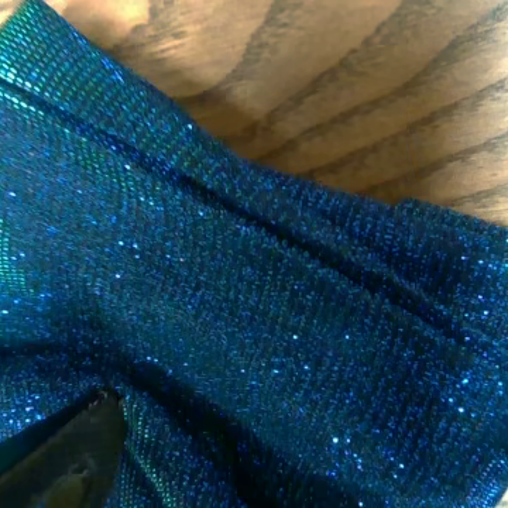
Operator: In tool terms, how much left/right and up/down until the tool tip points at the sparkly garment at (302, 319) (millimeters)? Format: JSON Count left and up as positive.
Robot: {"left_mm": 2, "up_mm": 20}
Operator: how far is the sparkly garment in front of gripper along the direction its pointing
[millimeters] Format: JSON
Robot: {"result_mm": 6}
